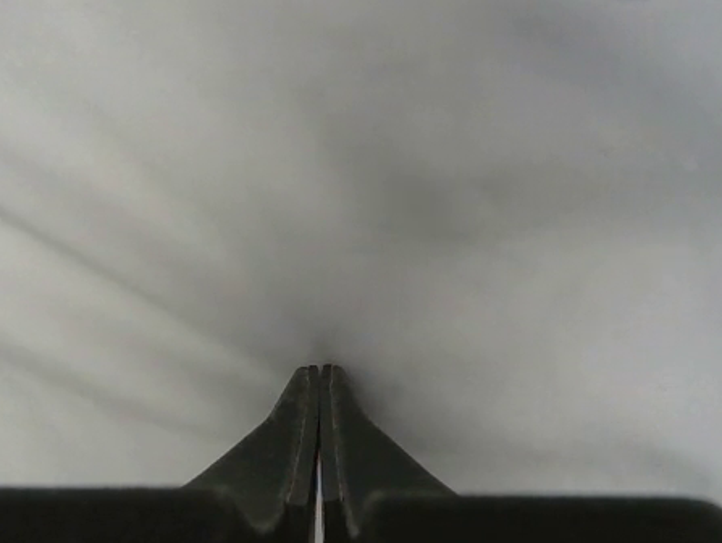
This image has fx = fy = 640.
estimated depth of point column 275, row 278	14.0 cm.
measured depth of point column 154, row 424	15.6 cm.
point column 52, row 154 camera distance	14.1 cm.
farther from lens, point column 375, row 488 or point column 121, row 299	Point column 121, row 299.
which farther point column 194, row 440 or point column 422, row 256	Point column 194, row 440.
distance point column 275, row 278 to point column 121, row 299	4.0 cm.
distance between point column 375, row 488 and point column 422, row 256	6.1 cm.
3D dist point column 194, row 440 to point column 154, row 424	1.1 cm.
